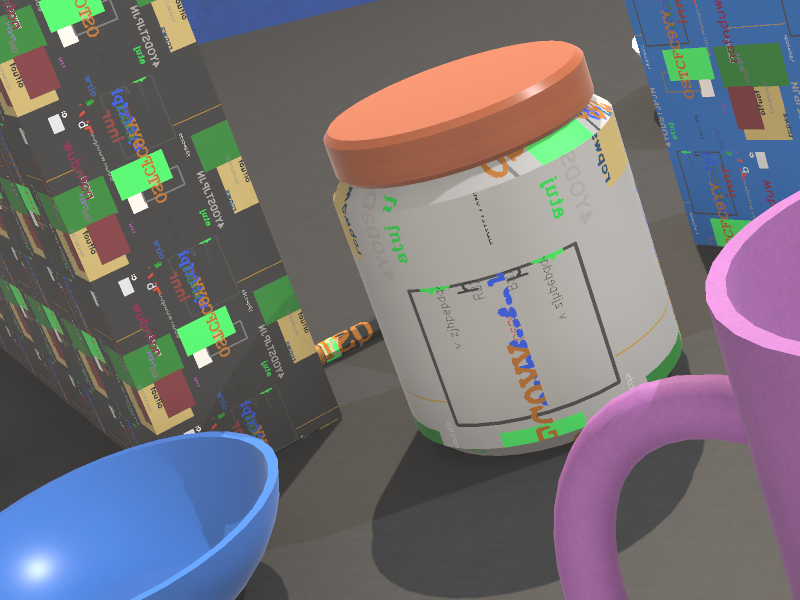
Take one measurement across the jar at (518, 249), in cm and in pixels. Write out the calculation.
Physical span ≈ 8.5 cm
Edges: (369, 299), (642, 208)
Span in pixels = √((642 - 369)² + (299 - 208)²) = 288 px
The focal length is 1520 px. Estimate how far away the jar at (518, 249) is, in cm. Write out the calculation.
Distance = focal length × physical span / span in pixels = 1520 × 8.5 / 288 = 44.9 cm
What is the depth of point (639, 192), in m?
0.633
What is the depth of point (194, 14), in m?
4.073
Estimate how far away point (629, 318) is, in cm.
43.7
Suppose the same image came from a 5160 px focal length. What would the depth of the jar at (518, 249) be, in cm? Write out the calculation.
Distance = focal length × physical span / span in pixels = 5160 × 8.5 / 288 = 152.3 cm
